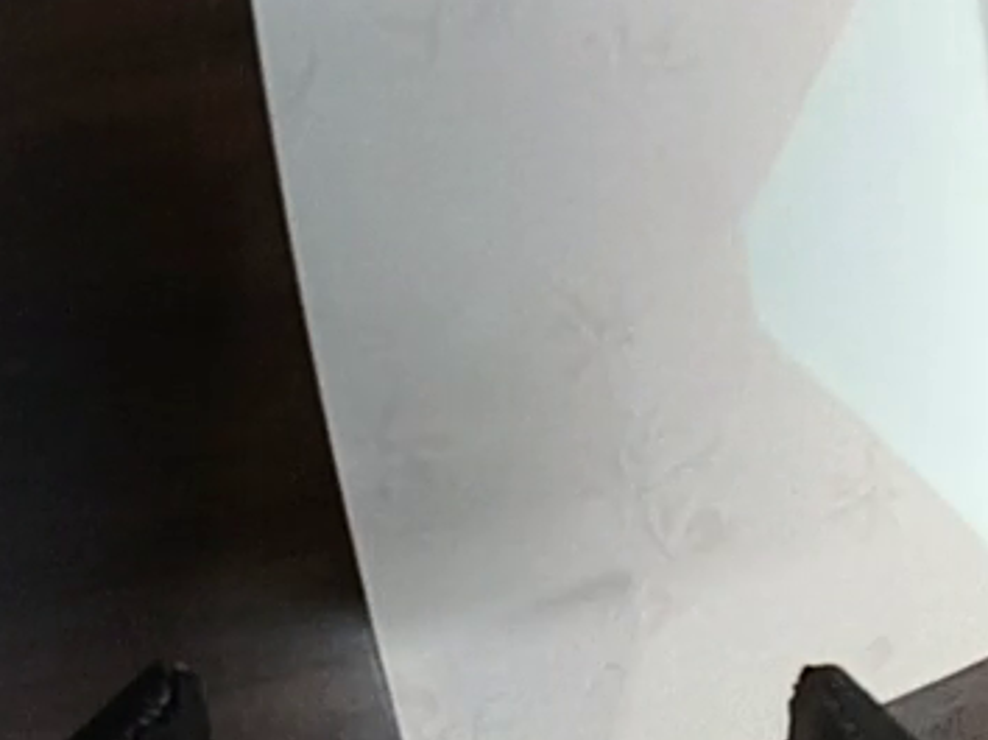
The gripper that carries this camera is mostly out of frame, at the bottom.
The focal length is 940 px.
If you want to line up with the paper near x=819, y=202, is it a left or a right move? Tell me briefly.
Right.
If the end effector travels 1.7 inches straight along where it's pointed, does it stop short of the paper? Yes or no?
Yes.
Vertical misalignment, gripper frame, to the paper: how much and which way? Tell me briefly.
1.4 inches up relative to the gripper axis.
